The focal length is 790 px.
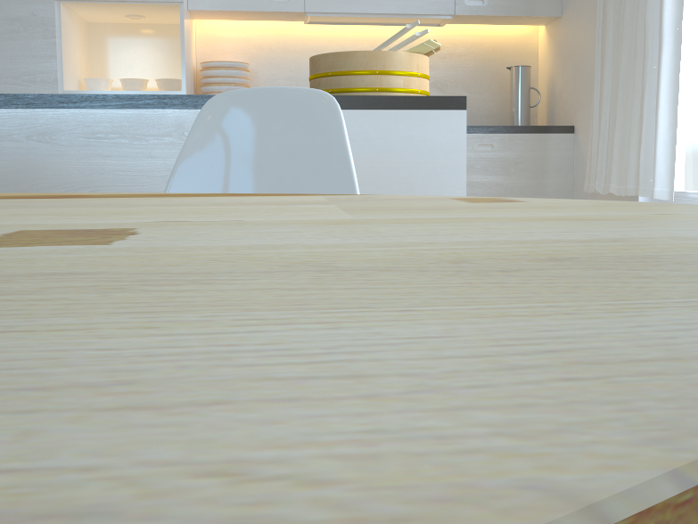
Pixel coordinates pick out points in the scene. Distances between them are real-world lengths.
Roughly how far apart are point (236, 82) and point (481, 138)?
1.35 m

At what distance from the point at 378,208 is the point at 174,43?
4.11 m

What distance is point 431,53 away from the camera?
7.89 ft

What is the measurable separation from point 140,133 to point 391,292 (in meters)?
2.05

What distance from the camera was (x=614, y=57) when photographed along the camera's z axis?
3395 mm

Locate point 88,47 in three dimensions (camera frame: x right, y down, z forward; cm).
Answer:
(-144, -119, 437)

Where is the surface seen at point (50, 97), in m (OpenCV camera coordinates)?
(-0.80, -0.44, 2.12)

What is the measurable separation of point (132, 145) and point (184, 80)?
1855mm

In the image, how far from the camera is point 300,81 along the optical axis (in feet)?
14.8

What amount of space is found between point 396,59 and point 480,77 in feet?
8.06

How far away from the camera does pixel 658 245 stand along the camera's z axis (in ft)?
1.08

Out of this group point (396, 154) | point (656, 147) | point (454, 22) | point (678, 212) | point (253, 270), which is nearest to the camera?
point (253, 270)

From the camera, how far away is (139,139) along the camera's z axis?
2.15 m

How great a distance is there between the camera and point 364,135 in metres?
2.21

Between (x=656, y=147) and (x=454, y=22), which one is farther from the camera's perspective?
(x=454, y=22)

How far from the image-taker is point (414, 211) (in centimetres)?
57

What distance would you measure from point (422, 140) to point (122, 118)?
827 mm

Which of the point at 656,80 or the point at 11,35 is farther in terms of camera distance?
the point at 11,35

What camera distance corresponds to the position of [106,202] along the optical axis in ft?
2.42

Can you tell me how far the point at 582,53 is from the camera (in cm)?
395

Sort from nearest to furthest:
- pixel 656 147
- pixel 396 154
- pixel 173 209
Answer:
pixel 173 209
pixel 396 154
pixel 656 147

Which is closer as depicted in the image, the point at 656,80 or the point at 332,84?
the point at 332,84

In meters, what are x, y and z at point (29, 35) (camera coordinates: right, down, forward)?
(-1.53, -1.09, 3.79)
